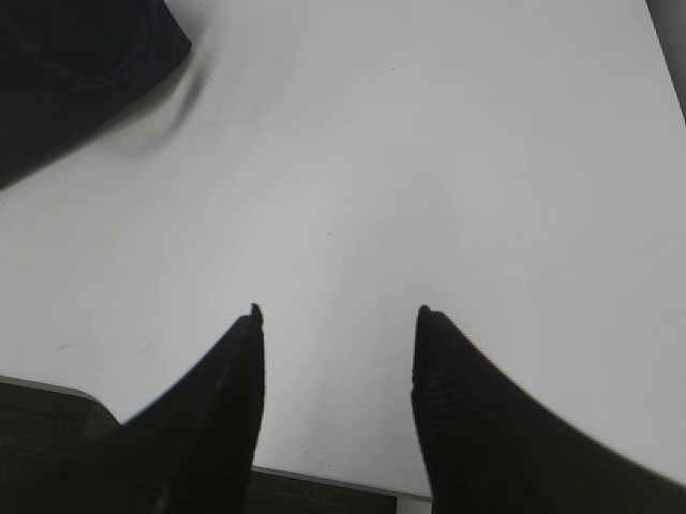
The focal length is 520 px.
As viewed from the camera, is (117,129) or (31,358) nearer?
(31,358)

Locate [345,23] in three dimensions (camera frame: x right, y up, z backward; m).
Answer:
(0.000, 0.225, -0.554)

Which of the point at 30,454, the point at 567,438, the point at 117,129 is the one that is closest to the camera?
the point at 567,438

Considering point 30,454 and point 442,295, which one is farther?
point 30,454

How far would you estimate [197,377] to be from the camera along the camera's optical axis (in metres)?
0.089

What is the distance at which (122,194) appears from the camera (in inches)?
16.10

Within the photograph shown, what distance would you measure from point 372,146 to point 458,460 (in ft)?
1.273

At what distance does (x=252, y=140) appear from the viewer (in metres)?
0.451

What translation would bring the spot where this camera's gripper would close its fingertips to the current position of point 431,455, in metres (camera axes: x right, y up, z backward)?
(0.019, -0.019, 0.014)

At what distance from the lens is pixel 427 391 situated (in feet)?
0.356

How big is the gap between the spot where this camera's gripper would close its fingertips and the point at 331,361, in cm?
23.3

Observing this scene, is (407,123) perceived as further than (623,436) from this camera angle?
Yes

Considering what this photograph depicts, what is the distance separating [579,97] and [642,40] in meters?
0.138

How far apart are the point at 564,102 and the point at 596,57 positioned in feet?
0.288

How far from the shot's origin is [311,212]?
16.26 inches

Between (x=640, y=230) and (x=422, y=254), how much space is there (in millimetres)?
181

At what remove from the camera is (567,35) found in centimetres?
57.0

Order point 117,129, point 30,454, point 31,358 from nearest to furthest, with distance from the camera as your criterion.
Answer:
point 31,358
point 117,129
point 30,454

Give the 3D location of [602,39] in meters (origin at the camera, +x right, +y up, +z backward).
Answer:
(0.276, 0.214, -0.570)

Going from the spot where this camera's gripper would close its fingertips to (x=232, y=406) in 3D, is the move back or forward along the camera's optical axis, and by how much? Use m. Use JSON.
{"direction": "back", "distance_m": 0.033}

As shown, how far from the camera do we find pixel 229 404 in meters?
0.087

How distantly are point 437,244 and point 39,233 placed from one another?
29.3 centimetres

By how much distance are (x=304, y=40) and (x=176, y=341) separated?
0.333 meters

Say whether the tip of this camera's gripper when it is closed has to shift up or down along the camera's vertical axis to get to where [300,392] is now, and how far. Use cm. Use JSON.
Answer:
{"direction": "down", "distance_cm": 7.3}

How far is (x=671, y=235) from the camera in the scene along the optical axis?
426 millimetres

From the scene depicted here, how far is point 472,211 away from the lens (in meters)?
0.426

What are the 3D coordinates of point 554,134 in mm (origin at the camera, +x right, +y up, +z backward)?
(191, 94, -483)
